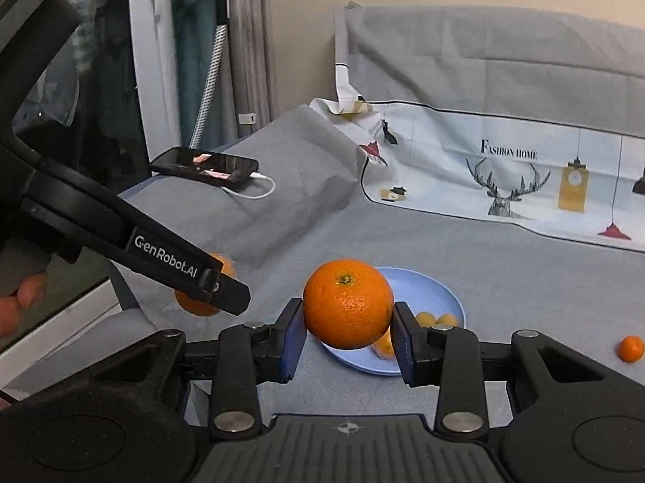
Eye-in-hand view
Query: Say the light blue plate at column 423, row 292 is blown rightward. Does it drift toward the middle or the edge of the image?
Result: The edge.
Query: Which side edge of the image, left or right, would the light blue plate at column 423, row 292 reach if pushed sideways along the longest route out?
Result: Left.
